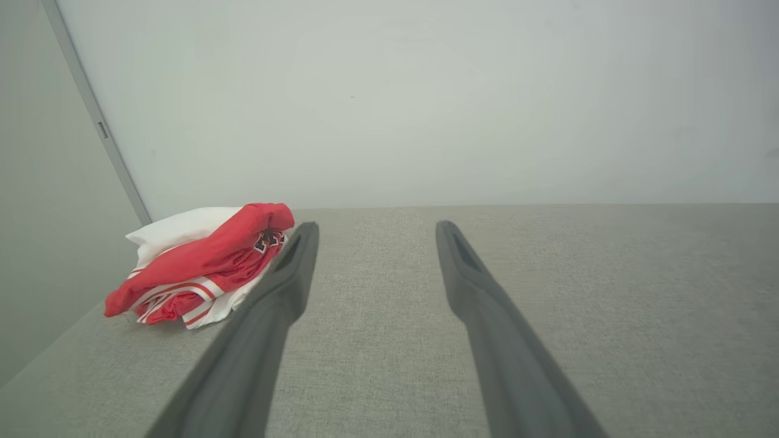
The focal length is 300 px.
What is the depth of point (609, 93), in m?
0.550
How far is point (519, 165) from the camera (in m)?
0.633
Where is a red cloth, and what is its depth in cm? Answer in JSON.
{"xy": [226, 257], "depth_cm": 29.3}
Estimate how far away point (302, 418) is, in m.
0.205
